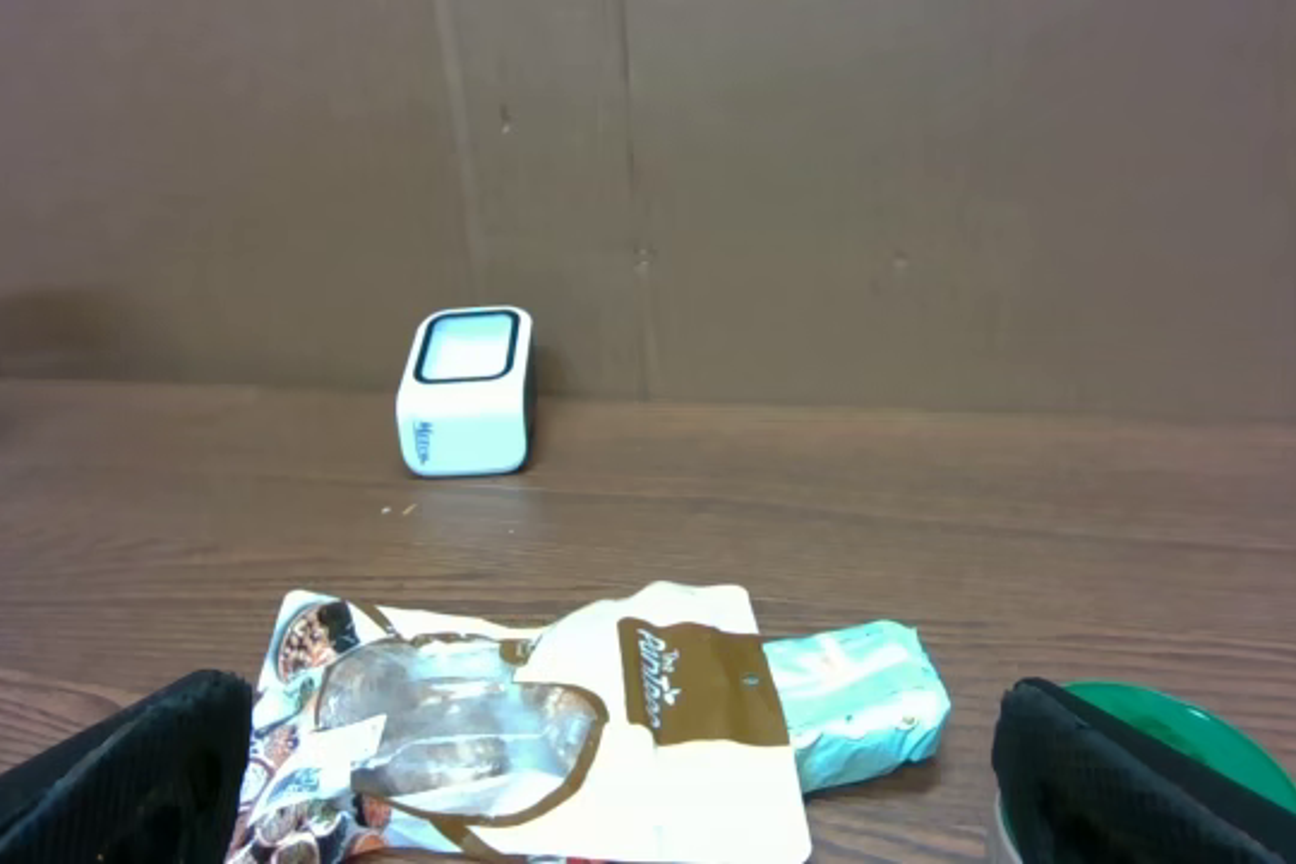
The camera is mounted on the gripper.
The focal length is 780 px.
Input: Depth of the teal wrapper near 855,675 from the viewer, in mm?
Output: 315
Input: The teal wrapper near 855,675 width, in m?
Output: 0.06
